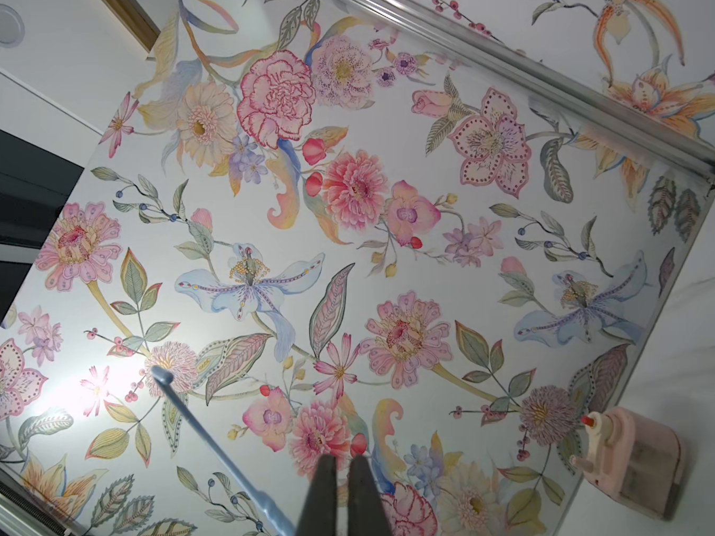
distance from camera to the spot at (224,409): 60 cm
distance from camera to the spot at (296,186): 62 cm
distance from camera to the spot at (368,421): 60 cm
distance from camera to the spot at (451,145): 62 cm
